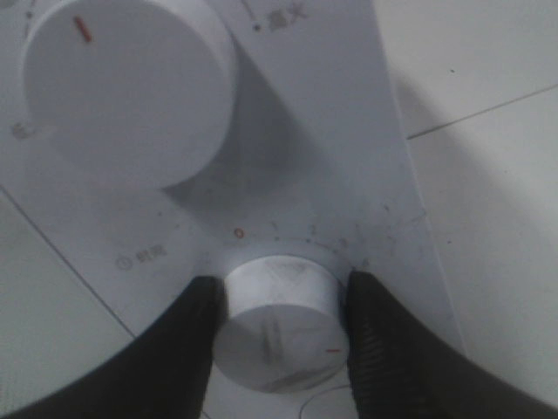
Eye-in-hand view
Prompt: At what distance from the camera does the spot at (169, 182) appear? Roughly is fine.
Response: 0.09 metres.

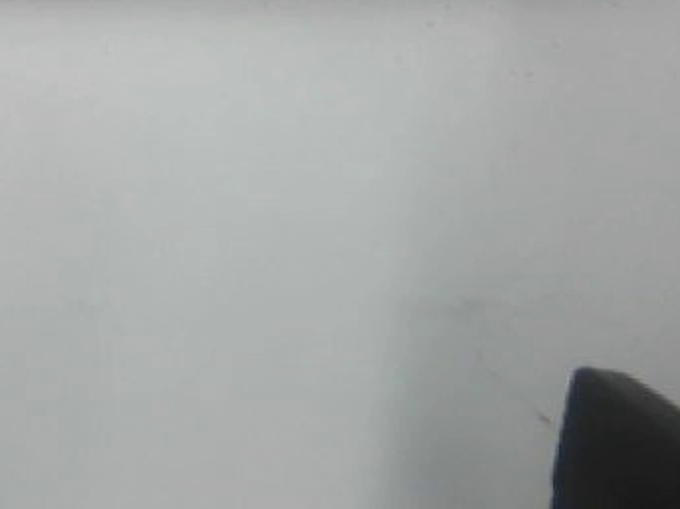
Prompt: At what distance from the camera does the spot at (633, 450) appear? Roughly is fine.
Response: 0.11 metres.

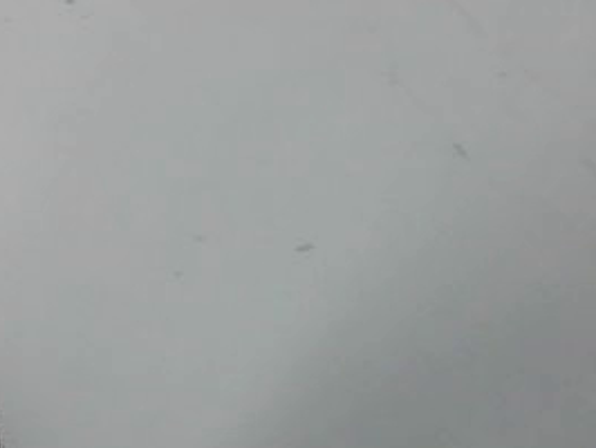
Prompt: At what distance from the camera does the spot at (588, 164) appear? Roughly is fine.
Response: 0.34 metres.

